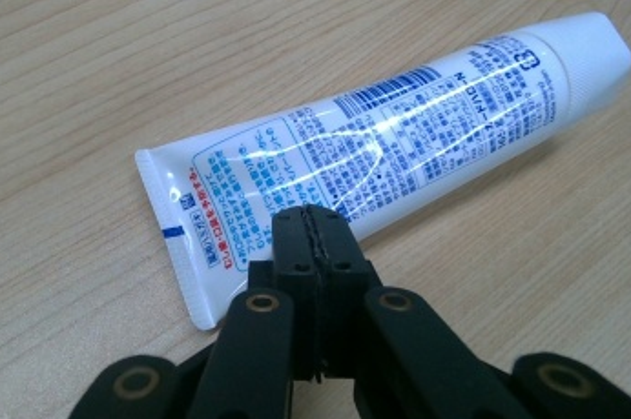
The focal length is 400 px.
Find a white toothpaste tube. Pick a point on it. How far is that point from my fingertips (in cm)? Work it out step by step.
Where the fingertips would meet: pixel (296, 243), depth ≈ 11.4 cm
White toothpaste tube: pixel (387, 153), depth ≈ 11.8 cm
Forward = object depth - fingertip depth = 11.8 - 11.4 = 0.4 cm
Right of the fingertips ≈ 2.8 cm
Down from the fingertips ≈ -2.6 cm
Straight-line distance = √(forward² + right² + down²) = √(0.4² + 2.8² + (-2.6)²) = 3.8 cm
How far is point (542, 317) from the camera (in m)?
0.13
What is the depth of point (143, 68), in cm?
15.2
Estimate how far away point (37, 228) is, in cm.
12.7
